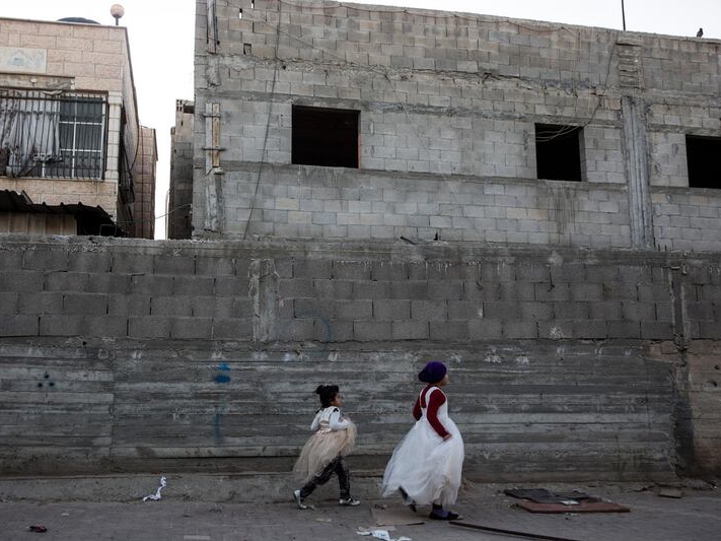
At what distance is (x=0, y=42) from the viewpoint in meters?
12.2

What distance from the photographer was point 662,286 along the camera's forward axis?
354 inches

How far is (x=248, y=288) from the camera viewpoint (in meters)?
7.90

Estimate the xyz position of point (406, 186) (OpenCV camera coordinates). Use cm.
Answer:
(72, -133, 1131)

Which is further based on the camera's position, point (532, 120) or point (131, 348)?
point (532, 120)

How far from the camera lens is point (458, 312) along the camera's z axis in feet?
27.5

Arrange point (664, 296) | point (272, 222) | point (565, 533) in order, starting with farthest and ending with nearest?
point (272, 222)
point (664, 296)
point (565, 533)

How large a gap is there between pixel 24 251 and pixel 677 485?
25.7ft

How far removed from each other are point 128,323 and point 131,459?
1.41 metres

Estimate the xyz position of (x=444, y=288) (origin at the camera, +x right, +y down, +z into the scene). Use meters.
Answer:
(0.99, 0.21, 8.39)

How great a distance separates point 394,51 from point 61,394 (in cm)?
750

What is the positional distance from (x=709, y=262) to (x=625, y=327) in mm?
1505

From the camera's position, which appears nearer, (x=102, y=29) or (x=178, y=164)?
(x=102, y=29)

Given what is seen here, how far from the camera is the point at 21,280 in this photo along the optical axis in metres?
7.40

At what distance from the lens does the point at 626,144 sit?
1231 centimetres

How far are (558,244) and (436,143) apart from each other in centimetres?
259

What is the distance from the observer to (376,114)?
11391 mm

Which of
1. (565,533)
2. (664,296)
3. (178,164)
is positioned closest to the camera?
(565,533)

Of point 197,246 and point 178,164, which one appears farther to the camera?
point 178,164

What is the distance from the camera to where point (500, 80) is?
12.0m

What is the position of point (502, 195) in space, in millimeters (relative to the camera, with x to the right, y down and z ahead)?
(2306, -1220, 11655)

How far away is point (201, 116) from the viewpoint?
35.3 feet

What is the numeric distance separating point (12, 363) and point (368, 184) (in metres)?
5.87
